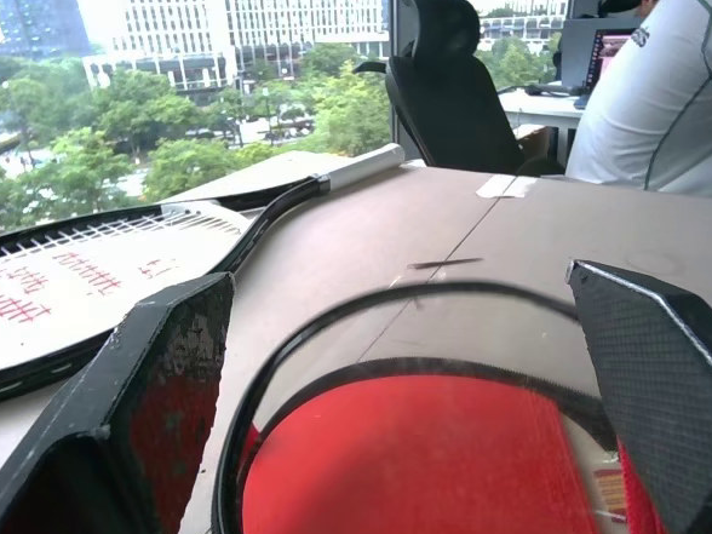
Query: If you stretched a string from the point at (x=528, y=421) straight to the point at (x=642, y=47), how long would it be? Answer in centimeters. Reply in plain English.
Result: Measured point to point, the point at (x=528, y=421) and the point at (x=642, y=47) are 80.5 cm apart.
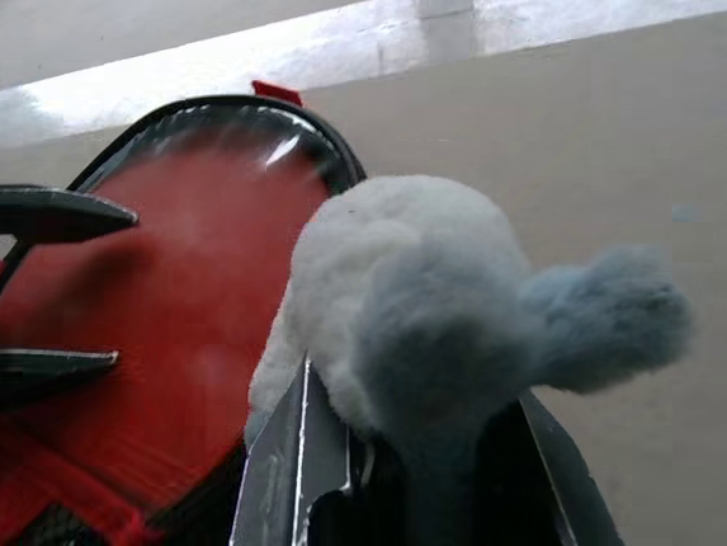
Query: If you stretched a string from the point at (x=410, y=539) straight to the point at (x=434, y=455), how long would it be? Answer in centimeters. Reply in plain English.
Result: Measured point to point, the point at (x=410, y=539) and the point at (x=434, y=455) are 1.2 cm apart.
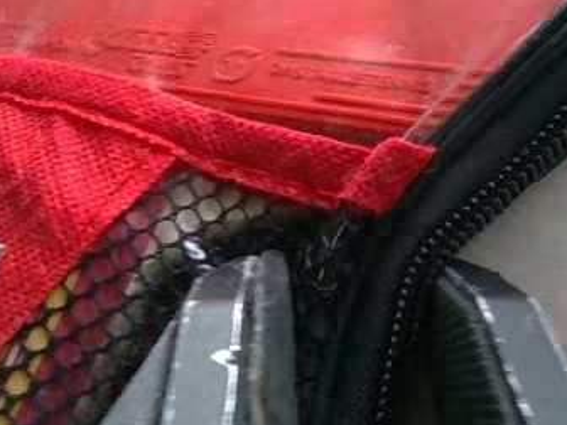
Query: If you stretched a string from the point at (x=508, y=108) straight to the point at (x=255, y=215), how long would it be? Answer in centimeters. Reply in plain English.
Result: Measured point to point, the point at (x=508, y=108) and the point at (x=255, y=215) are 3.6 cm apart.
